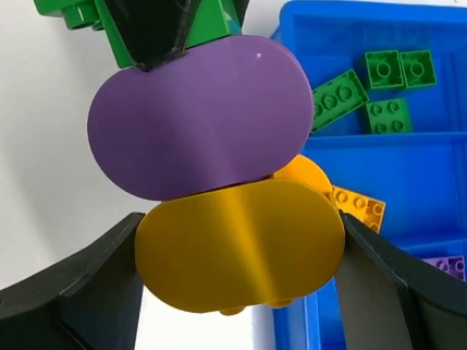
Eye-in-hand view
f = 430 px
If the robot must leave behind whichever item appears nearer the bottom of the photo, which of the rounded yellow lego at (225, 250) or the green brick at (340, 96) does it take?
(a) the green brick
(b) the rounded yellow lego
(a) the green brick
With a horizontal ruler's zero at the left edge of the photo, which has the larger reading, the rounded yellow lego at (225, 250) or the green brick at (340, 96)?
(a) the rounded yellow lego
(b) the green brick
(b) the green brick
If a background remover erased everything farther away than the nearer of the green brick at (340, 96) and the rounded yellow lego at (225, 250), would the green brick at (340, 96) survive?
(a) yes
(b) no
(b) no
Using the usual image convention with the origin at the top-left corner, which has a greater row index: the rounded yellow lego at (225, 250) or the green brick at (340, 96)?
(a) the rounded yellow lego
(b) the green brick
(a) the rounded yellow lego
To slide the rounded yellow lego at (225, 250) away from the green brick at (340, 96), which way should I push it, right or left, from the camera's view?
(a) right
(b) left
(b) left
If the rounded yellow lego at (225, 250) and the green brick at (340, 96) swapped places, would the rounded yellow lego at (225, 250) look smaller to the camera afterward?
(a) yes
(b) no
(a) yes
